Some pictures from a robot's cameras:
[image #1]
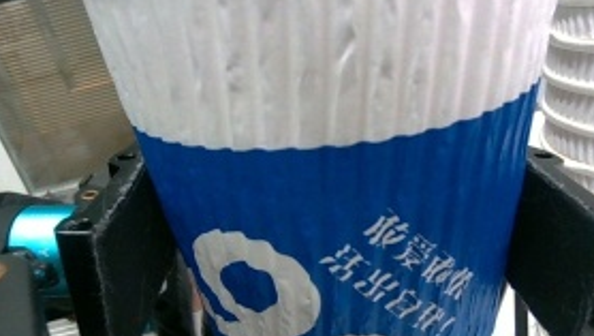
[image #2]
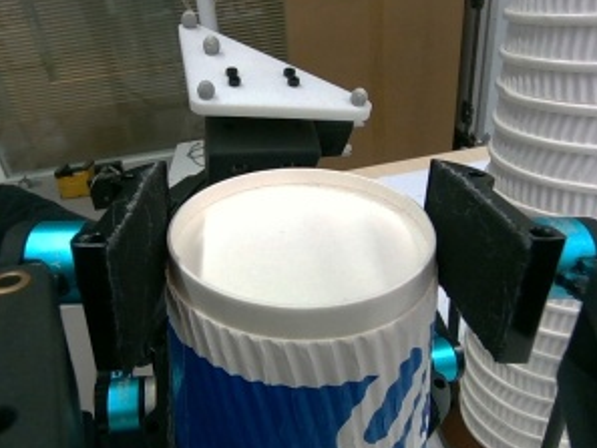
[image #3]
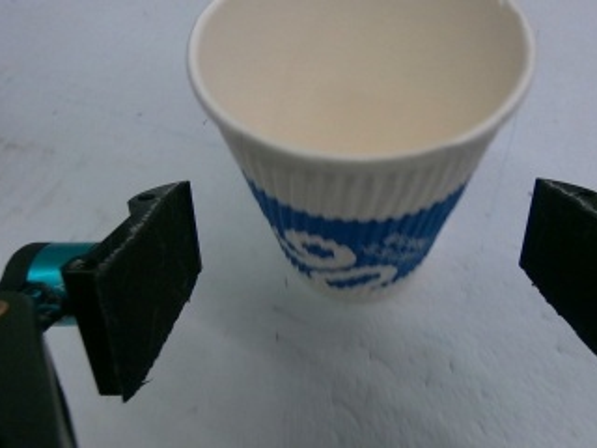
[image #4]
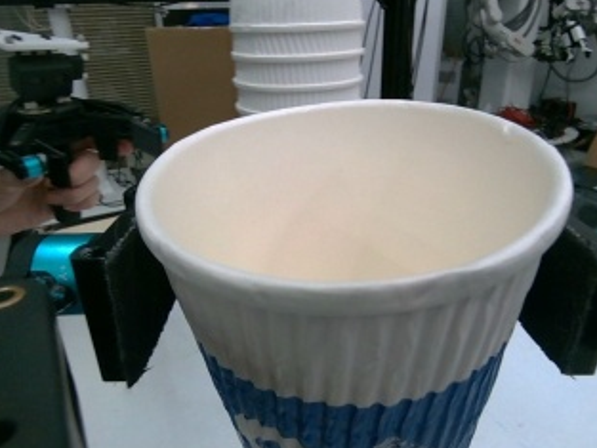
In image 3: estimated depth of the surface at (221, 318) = 15.3 centimeters.
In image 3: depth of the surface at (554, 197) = 8.3 centimeters.
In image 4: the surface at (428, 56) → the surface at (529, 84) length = 108.5 centimeters.
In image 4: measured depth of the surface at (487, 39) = 257.2 centimeters.
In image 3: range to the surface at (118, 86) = 23.9 centimeters.
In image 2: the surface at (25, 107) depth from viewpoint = 234.8 centimeters.
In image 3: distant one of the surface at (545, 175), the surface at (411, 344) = The surface at (545, 175).
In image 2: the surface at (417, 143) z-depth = 209.4 centimeters.
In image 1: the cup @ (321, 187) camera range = 6.4 centimeters.
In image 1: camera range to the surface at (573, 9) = 15.8 centimeters.
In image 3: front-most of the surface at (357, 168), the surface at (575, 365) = The surface at (357, 168).
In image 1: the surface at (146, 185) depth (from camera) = 8.6 centimeters.
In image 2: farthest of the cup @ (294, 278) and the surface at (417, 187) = The surface at (417, 187).
